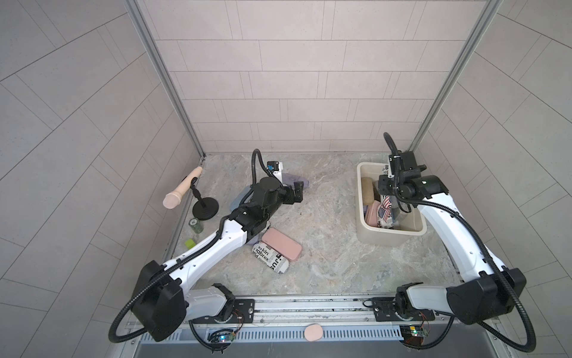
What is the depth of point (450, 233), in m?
0.46
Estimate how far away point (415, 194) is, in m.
0.53
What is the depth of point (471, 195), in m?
0.85
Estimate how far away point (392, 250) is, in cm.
87.8
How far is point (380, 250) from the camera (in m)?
0.88
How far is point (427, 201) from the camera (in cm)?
49.7
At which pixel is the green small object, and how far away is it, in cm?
(197, 226), 87.5 cm
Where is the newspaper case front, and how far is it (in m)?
(278, 264), 0.813 m
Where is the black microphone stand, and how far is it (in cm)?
(203, 209), 96.5 cm
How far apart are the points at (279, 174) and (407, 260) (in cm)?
61.3
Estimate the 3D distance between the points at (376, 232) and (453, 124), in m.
0.59
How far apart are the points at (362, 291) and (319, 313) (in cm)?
17.2
